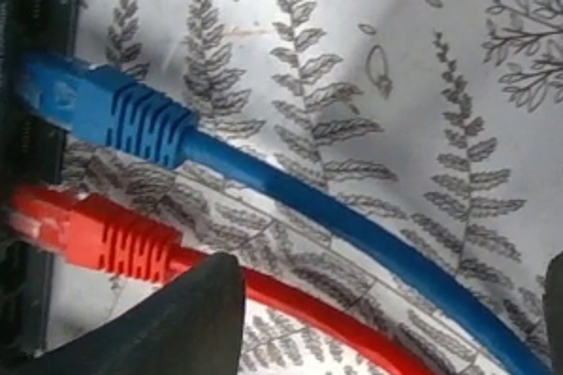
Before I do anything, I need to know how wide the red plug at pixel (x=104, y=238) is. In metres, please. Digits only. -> 0.014
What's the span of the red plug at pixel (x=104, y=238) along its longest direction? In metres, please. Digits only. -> 0.035
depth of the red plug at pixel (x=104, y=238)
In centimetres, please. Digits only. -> 16.4
